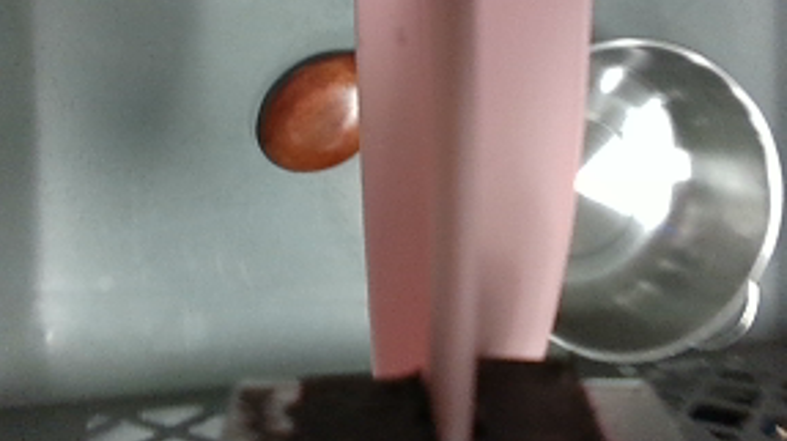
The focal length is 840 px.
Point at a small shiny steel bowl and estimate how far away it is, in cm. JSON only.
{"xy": [678, 184], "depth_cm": 36.3}
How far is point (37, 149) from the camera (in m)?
0.320
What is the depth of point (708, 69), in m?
0.316
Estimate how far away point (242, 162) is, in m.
0.335
